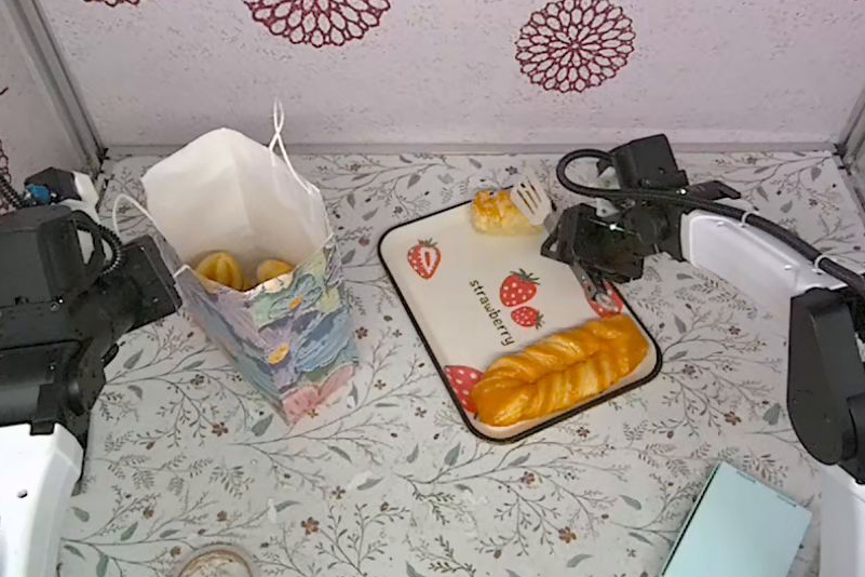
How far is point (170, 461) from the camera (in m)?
0.924
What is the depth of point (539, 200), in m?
1.038
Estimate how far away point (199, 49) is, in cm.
114.1
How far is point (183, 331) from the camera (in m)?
1.040
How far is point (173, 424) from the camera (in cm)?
95.5
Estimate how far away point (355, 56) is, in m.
1.162
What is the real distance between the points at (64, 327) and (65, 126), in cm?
76.6
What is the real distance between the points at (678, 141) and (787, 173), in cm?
17.0
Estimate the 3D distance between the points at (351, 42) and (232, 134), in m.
0.320
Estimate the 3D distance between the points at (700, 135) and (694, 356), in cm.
41.6
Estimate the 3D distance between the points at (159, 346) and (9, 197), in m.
0.450
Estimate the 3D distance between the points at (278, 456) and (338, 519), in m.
0.105
